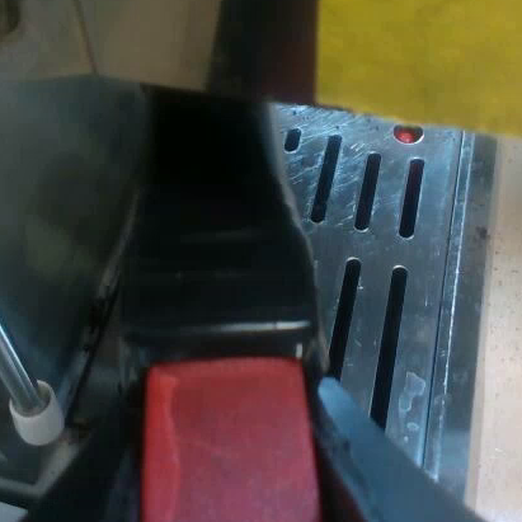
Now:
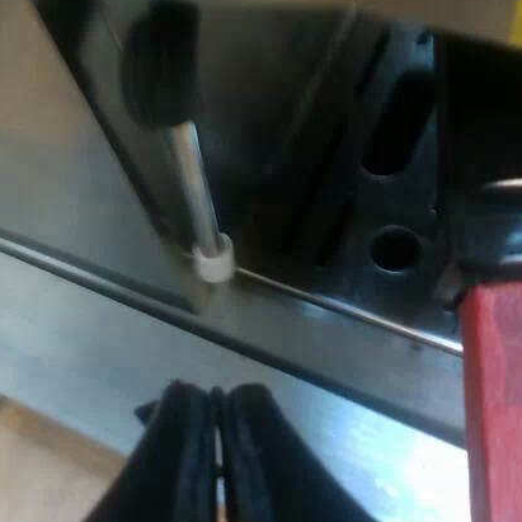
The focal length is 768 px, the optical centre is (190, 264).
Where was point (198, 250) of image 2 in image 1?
[13, 409]
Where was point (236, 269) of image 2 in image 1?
[69, 422]
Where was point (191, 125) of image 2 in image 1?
out of view
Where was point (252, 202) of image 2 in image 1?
[86, 336]
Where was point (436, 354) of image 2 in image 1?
hidden
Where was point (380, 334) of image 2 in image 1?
hidden
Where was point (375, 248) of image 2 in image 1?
hidden
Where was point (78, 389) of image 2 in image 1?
out of view
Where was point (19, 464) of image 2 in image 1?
out of view
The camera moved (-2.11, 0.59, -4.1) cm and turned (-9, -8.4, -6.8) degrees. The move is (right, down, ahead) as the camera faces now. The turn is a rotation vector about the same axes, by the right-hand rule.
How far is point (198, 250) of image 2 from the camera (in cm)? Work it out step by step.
Same point in image 1: (13, 409)
Lens distortion: small
Corrected for the turn = (13, 409) rotated by (9, 8.4, 6.8) degrees = (122, 270)
Parallax in x = 122 − 198 = -76 px
Pixels from centre = 122 − 190 = -68 px
Depth = (focal length × move right − pixels from centre × move ahead) / parallax = (768 × (-2.11) − (-68) × (-4.1)) / (-76) = (-1620.48 − 278.8) / (-76) = -1899.28 / (-76) = 25.0 cm
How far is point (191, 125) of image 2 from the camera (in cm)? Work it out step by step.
Same point in image 1: out of view, so can't triangulate
Estimated depth ≈ 19.6 cm
